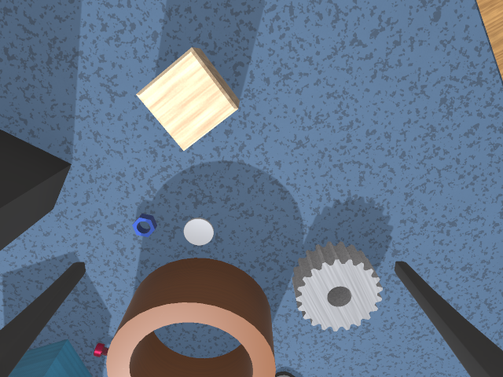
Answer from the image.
Q1. Tell me the end-effector-frame translation to pixel (x=9, y=159).
A1. 12.6 cm left, 1.7 cm up, 8.6 cm forward.

Q2. Tell me the gap between the fingertips and the roll of tape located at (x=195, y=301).
A2. 9.7 cm.

Q3. How far do you have to raise or lower the gripper, in its own frame, to point straight at the cube located at (x=189, y=97)?
A3. 4.9 cm up.

Q4. Find which of the nut and pixel (x=103, y=262) is closer to the robot's fingertips.
A4. The nut.

Q5. Please say distance from gripper finger tip until the coin.
A5. 12.3 cm.

Q6. What planar move lines the claw up with the gear, no forward motion?
A6. 5.6 cm right, 6.1 cm down.

Q7. Can you tell me how I should move the hand, sideways, vertically and forward or back, to get to pixel (x=446, y=5)?
A7. 11.1 cm right, 9.6 cm up, 10.8 cm forward.

Q8. What's the z-distance of the gear from the camera?
A8. 22.8 cm.

